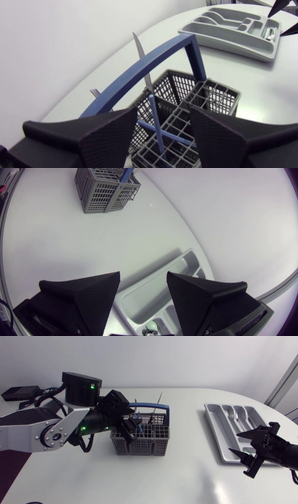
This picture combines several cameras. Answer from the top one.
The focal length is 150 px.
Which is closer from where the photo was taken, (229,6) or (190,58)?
(190,58)

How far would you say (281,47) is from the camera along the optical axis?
0.345m

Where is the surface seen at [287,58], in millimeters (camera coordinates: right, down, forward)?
(425, -67, 306)

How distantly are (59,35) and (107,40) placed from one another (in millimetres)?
245

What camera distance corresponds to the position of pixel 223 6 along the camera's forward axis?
71.9 cm

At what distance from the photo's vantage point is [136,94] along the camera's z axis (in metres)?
0.444

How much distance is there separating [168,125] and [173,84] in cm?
12.0

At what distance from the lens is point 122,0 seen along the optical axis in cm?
65.9

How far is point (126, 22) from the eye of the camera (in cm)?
71.8

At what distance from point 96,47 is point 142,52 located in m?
0.495

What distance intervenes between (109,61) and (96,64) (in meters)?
0.077

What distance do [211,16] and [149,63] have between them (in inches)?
23.43

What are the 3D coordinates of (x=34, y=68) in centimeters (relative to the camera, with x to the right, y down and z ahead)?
(-47.4, -4.9, 47.9)

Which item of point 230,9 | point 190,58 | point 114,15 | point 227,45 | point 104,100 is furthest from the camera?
point 114,15

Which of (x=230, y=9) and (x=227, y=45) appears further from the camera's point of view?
(x=230, y=9)

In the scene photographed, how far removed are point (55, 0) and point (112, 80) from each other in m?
0.412

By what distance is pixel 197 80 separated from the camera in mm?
235

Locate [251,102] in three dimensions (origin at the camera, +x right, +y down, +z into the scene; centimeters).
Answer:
(23.5, 4.6, 28.4)

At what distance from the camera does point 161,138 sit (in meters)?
0.158

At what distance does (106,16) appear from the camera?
2.091ft

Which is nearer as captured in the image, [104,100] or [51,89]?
[104,100]

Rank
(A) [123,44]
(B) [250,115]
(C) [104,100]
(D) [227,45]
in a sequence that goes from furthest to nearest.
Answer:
1. (A) [123,44]
2. (D) [227,45]
3. (B) [250,115]
4. (C) [104,100]

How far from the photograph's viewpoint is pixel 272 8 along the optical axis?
8.48 inches
